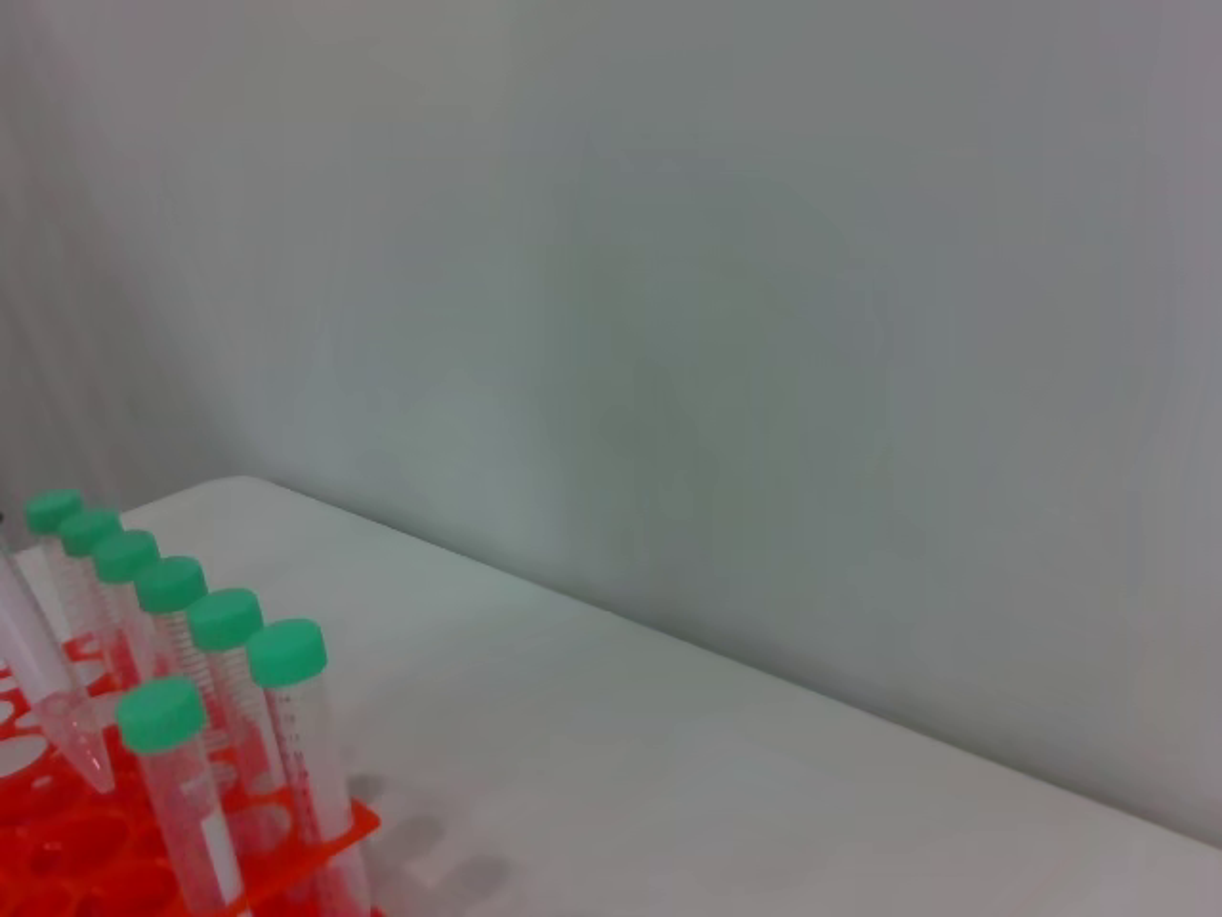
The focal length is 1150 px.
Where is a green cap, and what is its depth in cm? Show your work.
Position in the image: (287, 654)
Edge pixels: (279, 623), (293, 683)
Apparent span = sqrt((293 - 279)^2 + (683 - 623)^2) = 62 px
Real span ≈ 1.8 cm
Distance from the camera = focal length * real span / apparent span = 1150 * 1.8 / 62 = 33.4 cm
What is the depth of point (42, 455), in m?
1.07
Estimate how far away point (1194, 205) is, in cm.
34.5
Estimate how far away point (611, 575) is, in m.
0.58
